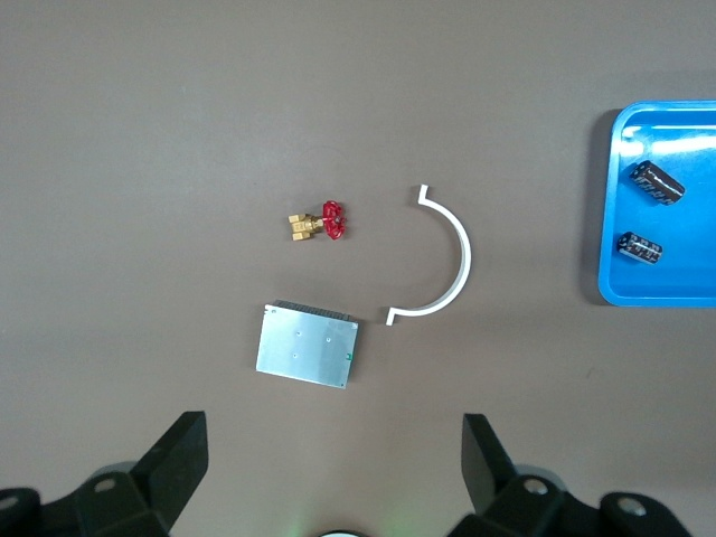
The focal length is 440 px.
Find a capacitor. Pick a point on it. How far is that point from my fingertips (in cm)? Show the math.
Where the fingertips would meet: pixel (334, 437), depth ≈ 16.4 cm
Capacitor: pixel (640, 248), depth ≈ 57.1 cm
Ahead = object depth - fingertip depth = 57.1 - 16.4 = 40.7 cm
Right of the fingertips ≈ 38.0 cm
Down from the fingertips ≈ -9.5 cm
Straight-line distance = √(ahead² + right² + down²) = √(40.7² + 38.0² + (-9.5)²) = 56.5 cm
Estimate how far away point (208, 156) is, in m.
0.600
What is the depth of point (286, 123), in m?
0.588
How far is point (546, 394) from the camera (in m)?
0.634
